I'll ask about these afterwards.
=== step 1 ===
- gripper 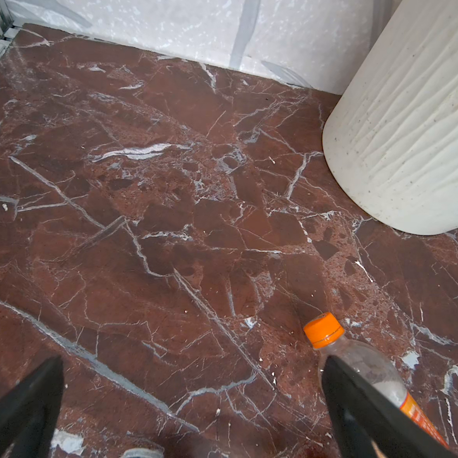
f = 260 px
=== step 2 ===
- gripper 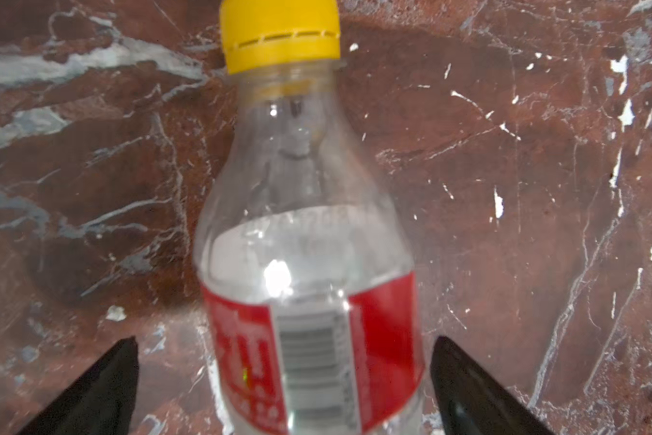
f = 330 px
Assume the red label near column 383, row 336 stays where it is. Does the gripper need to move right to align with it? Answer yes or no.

yes

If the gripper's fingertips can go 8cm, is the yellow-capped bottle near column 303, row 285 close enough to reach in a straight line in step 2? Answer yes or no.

yes

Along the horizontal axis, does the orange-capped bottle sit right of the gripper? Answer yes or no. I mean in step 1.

yes

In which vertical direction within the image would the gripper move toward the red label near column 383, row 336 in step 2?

up

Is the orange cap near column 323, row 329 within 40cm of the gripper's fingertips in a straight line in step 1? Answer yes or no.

yes

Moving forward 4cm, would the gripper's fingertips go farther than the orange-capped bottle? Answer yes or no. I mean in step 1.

no

